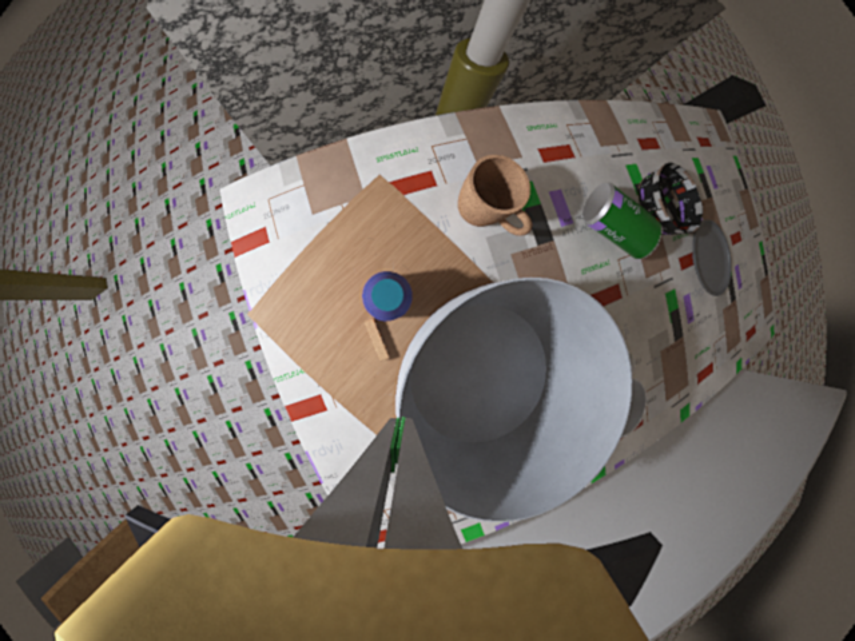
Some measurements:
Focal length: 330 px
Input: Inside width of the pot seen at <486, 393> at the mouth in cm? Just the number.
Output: 23.1
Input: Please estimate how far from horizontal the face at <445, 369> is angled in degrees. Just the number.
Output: 0
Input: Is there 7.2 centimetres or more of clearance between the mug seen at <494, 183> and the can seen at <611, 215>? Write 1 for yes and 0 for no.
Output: 1
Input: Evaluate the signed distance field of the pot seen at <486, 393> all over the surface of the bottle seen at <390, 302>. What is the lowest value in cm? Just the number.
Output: 2.2
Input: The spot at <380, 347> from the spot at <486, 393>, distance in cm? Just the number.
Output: 15.5
